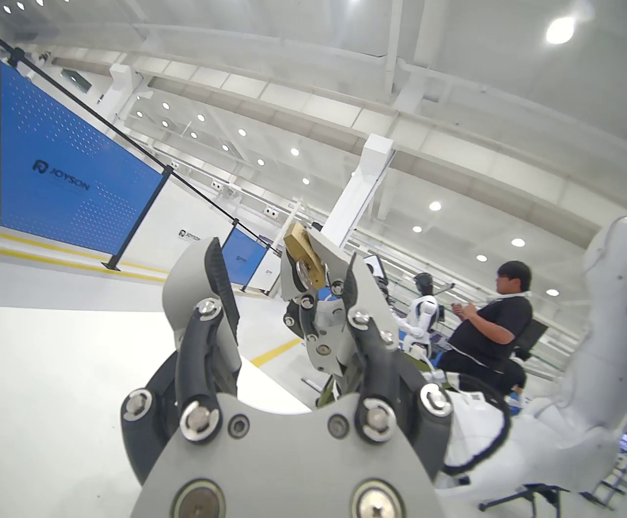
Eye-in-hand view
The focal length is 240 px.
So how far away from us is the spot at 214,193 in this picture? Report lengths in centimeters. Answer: around 653.4 cm
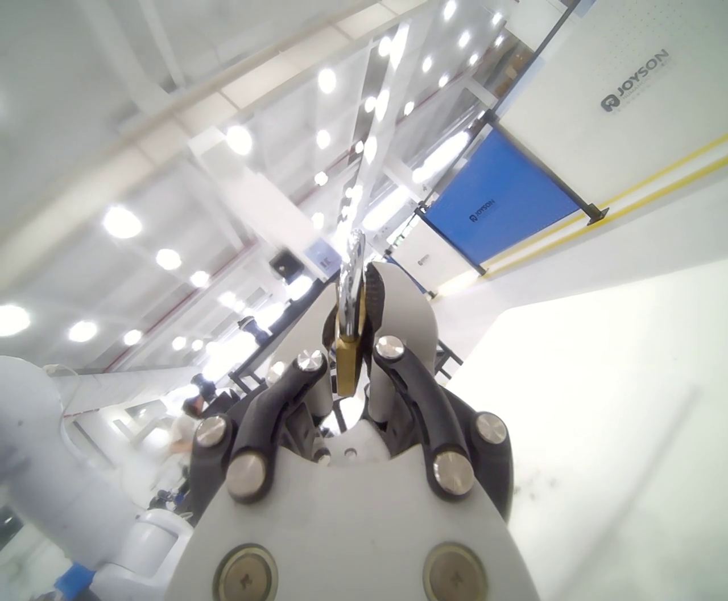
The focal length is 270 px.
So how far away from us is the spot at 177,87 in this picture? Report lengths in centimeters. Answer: around 206.1 cm
